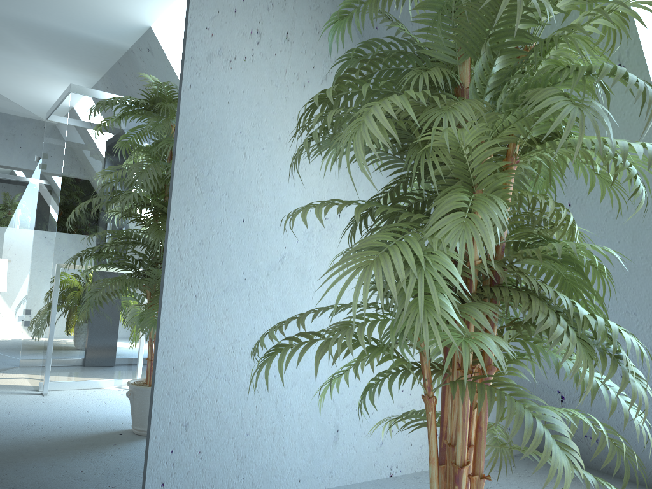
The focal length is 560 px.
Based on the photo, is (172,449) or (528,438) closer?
(528,438)

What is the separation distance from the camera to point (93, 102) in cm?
188

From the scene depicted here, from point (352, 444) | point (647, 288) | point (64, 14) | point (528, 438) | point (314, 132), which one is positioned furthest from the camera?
point (352, 444)

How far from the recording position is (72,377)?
6.01 ft

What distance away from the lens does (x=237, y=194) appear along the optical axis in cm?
216

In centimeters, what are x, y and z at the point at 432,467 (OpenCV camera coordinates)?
(25, 52, 131)

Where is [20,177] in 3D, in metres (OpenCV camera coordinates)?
(-0.95, -0.21, 1.75)

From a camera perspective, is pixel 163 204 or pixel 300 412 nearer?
pixel 163 204

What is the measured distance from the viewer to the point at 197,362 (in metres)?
2.06

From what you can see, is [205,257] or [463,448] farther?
[205,257]

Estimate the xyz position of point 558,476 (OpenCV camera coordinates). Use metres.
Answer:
(0.43, 0.43, 1.04)

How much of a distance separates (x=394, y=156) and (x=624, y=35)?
2.95 ft

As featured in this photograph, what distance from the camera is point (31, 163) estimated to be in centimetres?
177

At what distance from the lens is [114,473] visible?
191 cm

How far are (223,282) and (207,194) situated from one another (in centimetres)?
33

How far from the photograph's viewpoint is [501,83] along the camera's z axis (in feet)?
4.05

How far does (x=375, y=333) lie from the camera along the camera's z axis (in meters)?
2.54

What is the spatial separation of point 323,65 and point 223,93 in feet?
1.64

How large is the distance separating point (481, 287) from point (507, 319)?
0.64 feet

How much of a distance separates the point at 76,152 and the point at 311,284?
1021 mm

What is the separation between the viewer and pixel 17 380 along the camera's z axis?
5.72 feet

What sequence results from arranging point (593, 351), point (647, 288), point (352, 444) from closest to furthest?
point (593, 351), point (647, 288), point (352, 444)

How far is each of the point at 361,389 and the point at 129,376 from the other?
102cm
